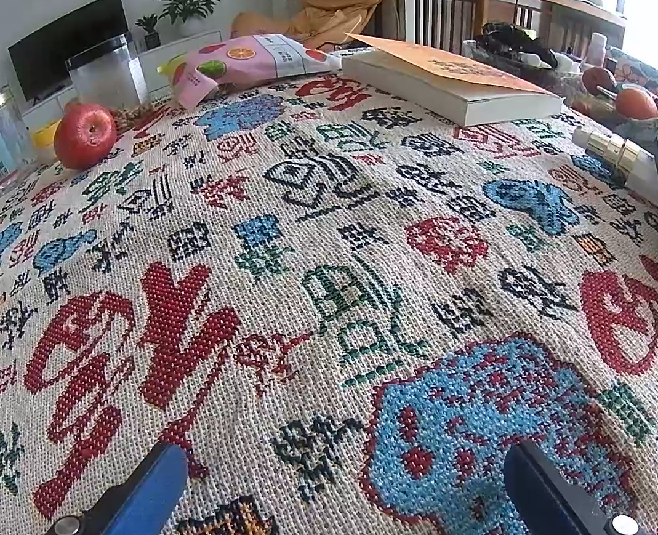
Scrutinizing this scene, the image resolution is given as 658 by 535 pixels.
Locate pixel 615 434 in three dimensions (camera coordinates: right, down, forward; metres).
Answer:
(0.106, 0.056, 0.099)

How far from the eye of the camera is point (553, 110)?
31.7cm

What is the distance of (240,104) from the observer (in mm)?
375

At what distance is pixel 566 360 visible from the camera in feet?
0.412

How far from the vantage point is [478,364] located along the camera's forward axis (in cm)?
13.1

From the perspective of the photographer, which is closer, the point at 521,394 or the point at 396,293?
the point at 521,394

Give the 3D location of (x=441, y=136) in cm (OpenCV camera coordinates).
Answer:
(8.4, -10.4, 27.4)

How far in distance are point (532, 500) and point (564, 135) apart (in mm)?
325

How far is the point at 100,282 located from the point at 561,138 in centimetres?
36.7

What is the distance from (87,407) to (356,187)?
0.181 m

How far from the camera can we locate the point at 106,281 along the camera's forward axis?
19.0cm

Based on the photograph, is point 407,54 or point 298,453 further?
point 407,54

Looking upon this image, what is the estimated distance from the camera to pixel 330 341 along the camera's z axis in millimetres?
144

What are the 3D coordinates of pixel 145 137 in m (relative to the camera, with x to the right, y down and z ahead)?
(-0.192, -0.145, 0.354)

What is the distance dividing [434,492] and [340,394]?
4.8cm

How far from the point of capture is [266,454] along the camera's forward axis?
0.114m

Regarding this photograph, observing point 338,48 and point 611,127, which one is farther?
point 338,48

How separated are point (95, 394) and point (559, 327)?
0.667 feet

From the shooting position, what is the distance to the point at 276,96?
14.69 inches

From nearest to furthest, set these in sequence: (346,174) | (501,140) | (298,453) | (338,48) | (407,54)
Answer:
(298,453)
(346,174)
(501,140)
(407,54)
(338,48)

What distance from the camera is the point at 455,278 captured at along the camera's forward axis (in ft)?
0.544

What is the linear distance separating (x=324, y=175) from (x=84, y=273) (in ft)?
0.508

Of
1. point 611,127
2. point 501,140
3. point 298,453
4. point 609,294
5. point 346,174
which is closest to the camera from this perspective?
point 298,453
